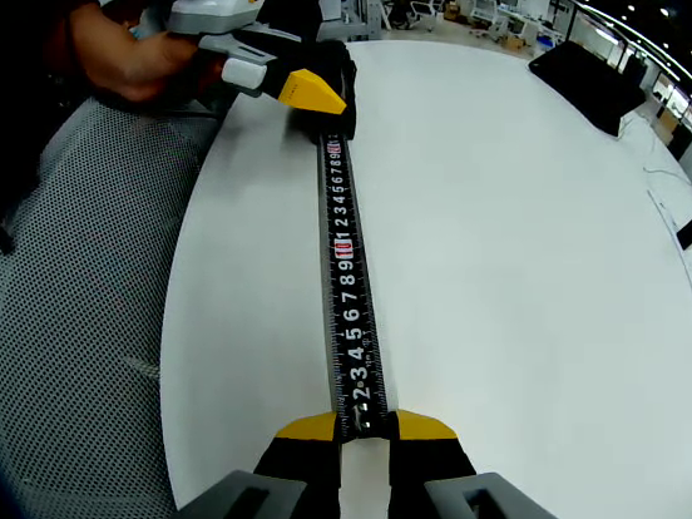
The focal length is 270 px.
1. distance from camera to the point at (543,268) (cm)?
14.6 centimeters
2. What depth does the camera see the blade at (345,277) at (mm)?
137 millimeters
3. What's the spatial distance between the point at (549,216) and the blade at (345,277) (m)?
0.171 meters
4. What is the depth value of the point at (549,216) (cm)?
16.5 centimeters
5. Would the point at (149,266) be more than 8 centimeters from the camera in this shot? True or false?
true
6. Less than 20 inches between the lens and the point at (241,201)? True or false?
true
